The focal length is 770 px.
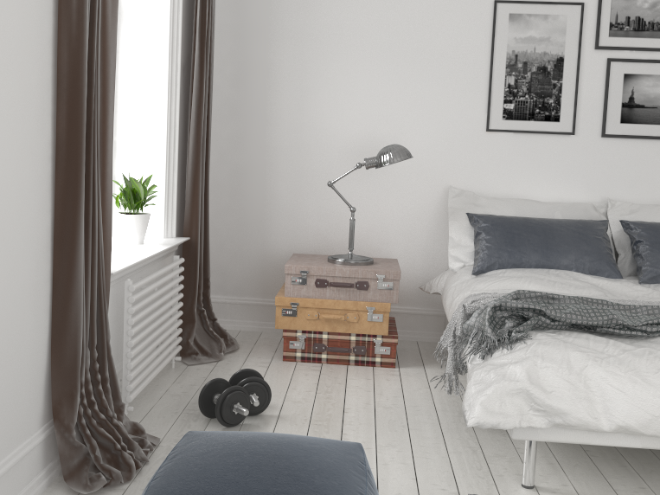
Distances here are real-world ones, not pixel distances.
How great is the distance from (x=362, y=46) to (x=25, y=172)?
2.93 meters

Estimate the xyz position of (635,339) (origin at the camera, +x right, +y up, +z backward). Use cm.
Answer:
(121, -36, -309)

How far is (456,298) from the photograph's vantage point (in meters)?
4.04

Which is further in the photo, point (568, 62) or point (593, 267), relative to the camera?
point (568, 62)

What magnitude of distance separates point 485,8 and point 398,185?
1228 millimetres

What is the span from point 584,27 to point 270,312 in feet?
8.78

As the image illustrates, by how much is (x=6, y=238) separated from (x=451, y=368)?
199cm

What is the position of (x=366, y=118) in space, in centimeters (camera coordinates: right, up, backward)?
(23, 82, -488)

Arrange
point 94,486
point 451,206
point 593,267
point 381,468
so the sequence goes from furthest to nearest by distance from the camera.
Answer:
point 451,206, point 593,267, point 381,468, point 94,486

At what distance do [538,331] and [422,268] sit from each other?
1.93 meters

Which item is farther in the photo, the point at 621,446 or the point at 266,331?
the point at 266,331

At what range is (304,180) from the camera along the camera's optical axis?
195 inches

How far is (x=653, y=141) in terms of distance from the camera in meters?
4.81

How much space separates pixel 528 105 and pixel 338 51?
1236 millimetres

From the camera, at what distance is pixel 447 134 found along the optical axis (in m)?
4.87

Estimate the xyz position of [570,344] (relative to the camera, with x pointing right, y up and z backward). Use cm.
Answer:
(87, -35, -284)

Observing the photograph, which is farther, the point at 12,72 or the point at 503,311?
the point at 503,311

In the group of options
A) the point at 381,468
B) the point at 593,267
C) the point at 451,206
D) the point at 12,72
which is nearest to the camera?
the point at 12,72

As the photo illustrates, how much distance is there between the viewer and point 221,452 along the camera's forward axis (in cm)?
195

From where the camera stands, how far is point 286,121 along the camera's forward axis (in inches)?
193

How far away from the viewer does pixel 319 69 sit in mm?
4853

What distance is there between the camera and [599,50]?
4.76 meters

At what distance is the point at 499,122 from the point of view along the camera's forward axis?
15.9 ft
